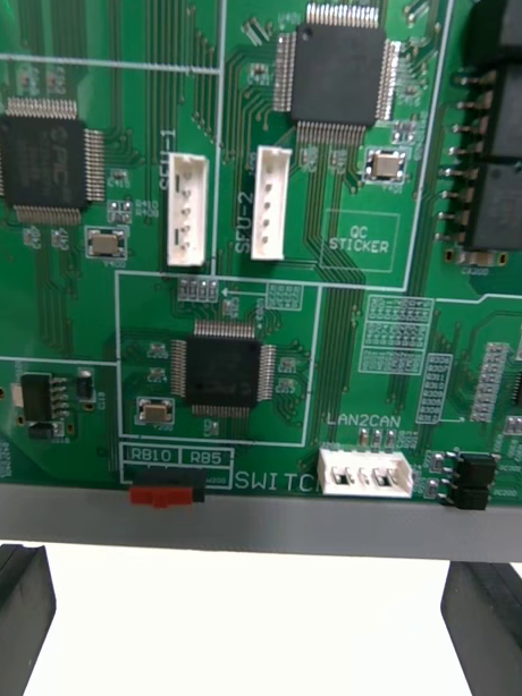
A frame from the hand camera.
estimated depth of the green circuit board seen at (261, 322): 6 cm.
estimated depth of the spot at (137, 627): 16 cm.
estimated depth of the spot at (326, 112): 5 cm.
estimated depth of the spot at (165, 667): 16 cm.
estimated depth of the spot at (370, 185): 5 cm.
